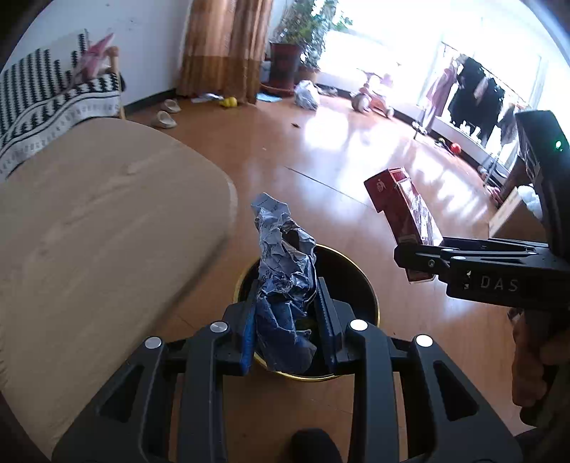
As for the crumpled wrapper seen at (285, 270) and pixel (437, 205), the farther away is pixel (437, 205).
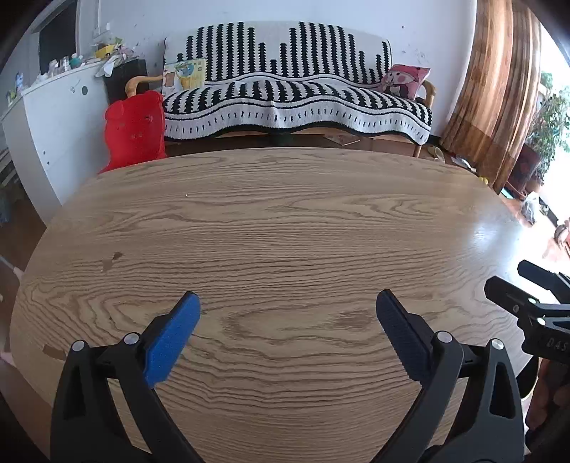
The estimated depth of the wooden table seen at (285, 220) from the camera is 30 cm.
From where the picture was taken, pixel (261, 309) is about 21 cm away.
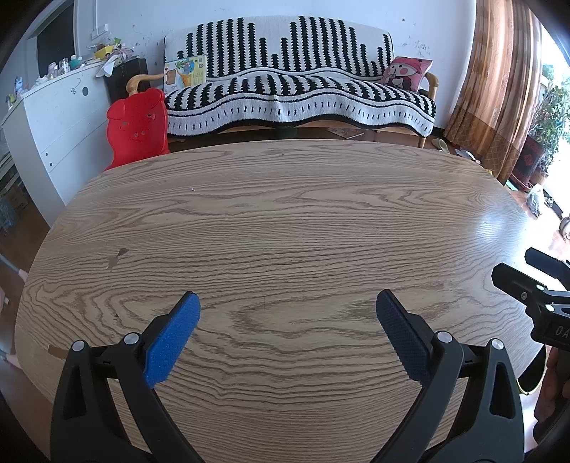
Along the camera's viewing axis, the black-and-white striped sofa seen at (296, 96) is 84 cm out.
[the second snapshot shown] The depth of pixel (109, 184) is 37 cm.
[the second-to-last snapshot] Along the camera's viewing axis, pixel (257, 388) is 16 cm out.
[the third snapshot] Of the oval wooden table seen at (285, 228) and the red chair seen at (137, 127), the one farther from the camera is the red chair.
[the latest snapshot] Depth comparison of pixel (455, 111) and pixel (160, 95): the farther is pixel (455, 111).
